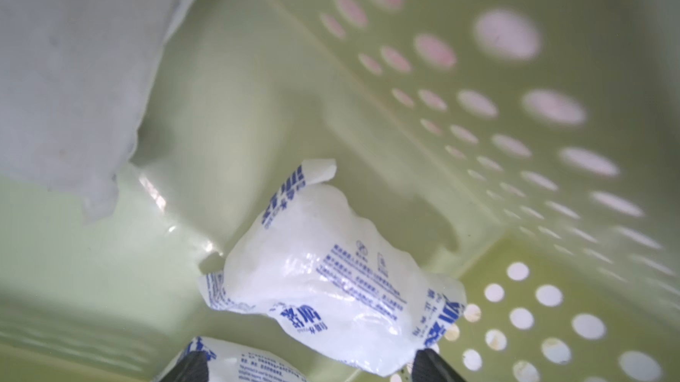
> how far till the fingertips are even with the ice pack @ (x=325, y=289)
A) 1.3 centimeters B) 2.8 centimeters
A)
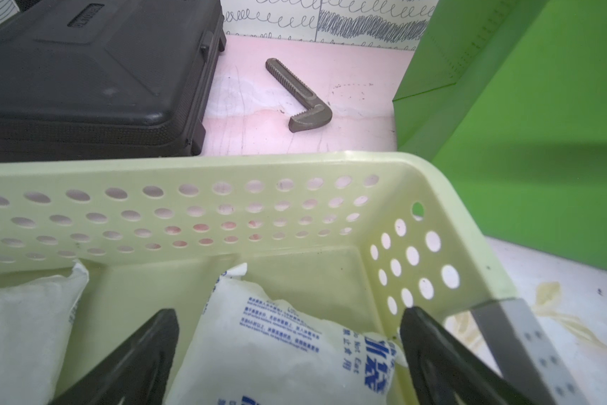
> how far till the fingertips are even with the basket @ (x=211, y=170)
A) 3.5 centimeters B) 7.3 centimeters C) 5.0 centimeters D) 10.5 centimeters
A)
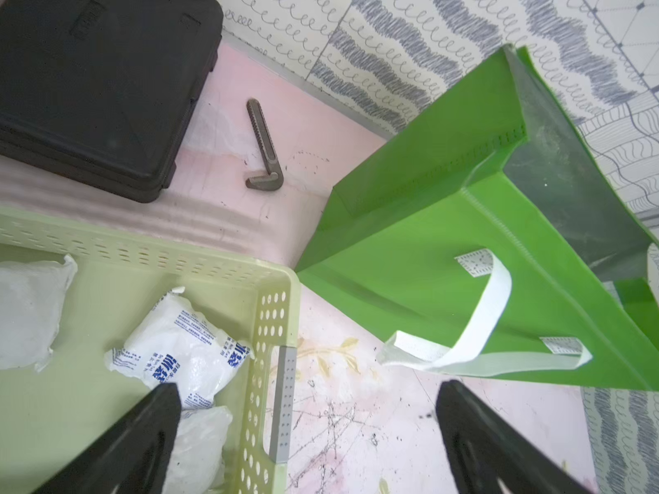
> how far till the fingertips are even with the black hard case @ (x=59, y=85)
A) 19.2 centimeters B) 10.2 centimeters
A)
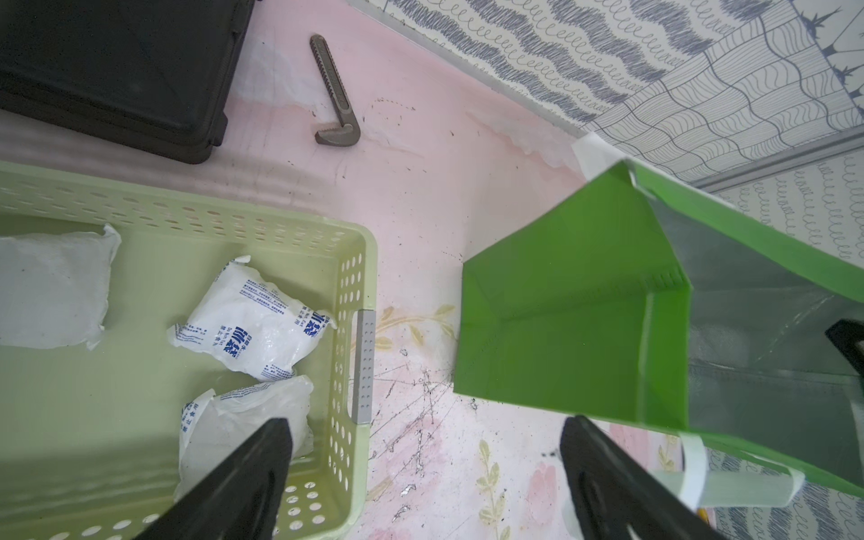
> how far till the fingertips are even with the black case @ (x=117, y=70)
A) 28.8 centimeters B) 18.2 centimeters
B)
